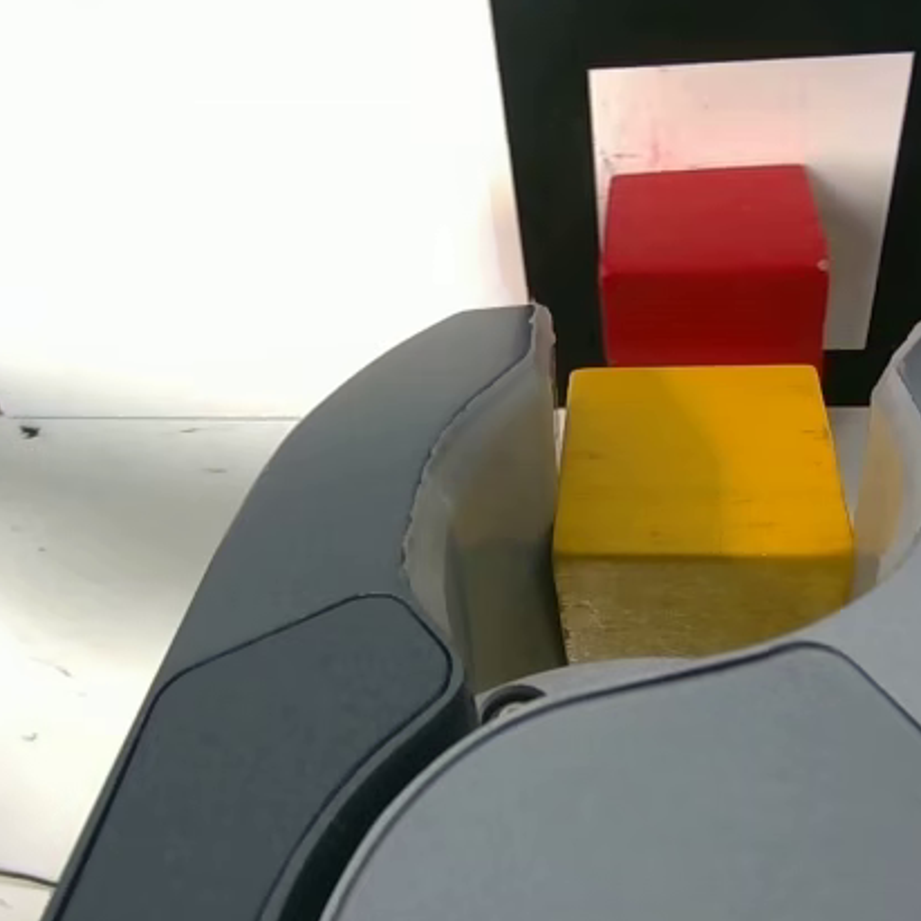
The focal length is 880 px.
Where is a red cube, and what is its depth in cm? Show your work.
Position in the image: (713, 267)
Edge pixels: (601, 265), (830, 265)
Size in the image = 830 − 601 = 229 px
Physical size ≈ 3.9 cm
Distance from the camera = focal length × physical size / size in the image = 880 × 3.9 / 229 = 15.0 cm
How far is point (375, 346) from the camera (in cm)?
22.2
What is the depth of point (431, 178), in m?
0.19
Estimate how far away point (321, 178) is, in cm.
19.3
